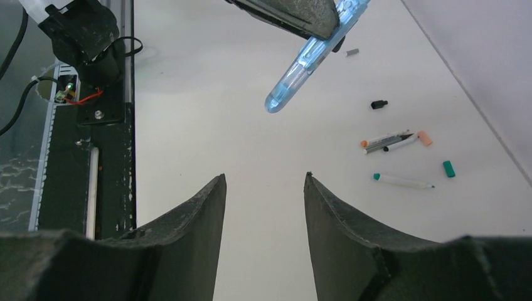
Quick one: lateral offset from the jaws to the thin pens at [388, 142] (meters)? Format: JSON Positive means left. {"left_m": -0.227}
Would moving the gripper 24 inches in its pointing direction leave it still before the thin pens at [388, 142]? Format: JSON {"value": false}
